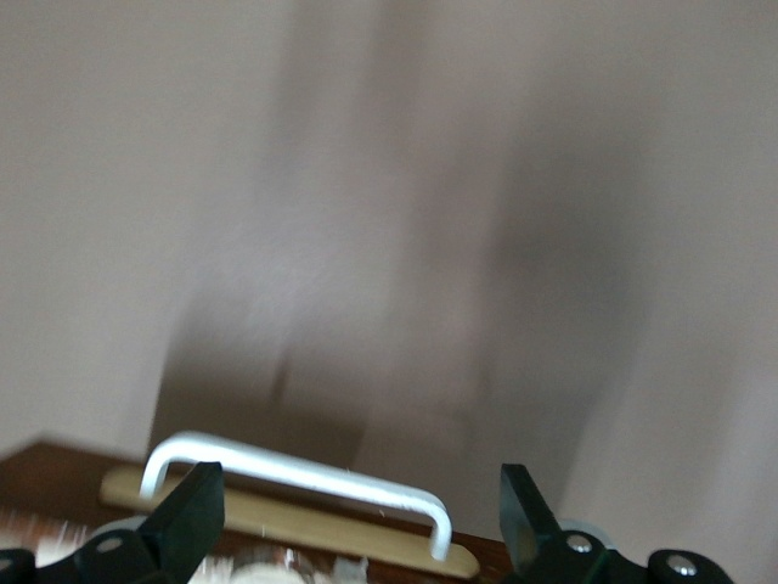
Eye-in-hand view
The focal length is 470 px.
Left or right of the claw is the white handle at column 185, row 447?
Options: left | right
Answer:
left
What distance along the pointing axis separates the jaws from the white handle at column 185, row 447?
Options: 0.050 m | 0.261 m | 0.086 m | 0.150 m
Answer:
0.086 m
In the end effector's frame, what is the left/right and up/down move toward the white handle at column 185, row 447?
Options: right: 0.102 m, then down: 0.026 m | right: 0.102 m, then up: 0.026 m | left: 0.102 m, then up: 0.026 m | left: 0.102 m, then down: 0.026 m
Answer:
left: 0.102 m, then down: 0.026 m
